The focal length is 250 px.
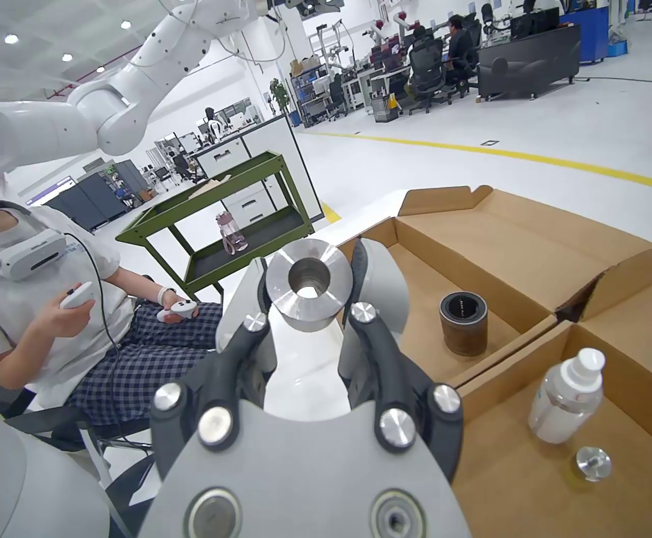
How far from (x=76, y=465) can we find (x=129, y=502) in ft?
1.259

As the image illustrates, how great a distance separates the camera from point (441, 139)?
2.584 meters

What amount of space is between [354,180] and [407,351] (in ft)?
8.039

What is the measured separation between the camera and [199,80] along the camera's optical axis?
5.291 metres

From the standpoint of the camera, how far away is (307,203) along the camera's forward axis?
6.711 feet

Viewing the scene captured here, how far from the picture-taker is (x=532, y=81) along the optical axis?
98.76 inches

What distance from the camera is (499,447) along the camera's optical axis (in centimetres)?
22.2

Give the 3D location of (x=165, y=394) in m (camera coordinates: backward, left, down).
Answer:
(-0.069, 0.043, 0.040)

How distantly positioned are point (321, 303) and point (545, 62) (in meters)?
4.145

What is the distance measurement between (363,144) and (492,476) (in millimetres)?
3827

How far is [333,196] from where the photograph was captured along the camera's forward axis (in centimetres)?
243.3

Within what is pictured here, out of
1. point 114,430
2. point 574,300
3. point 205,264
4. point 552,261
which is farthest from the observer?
point 205,264

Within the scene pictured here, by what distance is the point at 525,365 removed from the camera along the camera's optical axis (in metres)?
0.230

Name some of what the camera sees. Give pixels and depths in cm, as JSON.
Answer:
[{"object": "dark sleeve", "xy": [464, 324], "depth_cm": 26.6}]

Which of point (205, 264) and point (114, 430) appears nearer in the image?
point (114, 430)

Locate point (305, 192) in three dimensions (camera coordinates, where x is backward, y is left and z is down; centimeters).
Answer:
(-200.8, 8.0, -53.7)

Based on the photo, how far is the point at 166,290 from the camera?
31.33 inches

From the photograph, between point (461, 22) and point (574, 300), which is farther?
point (461, 22)
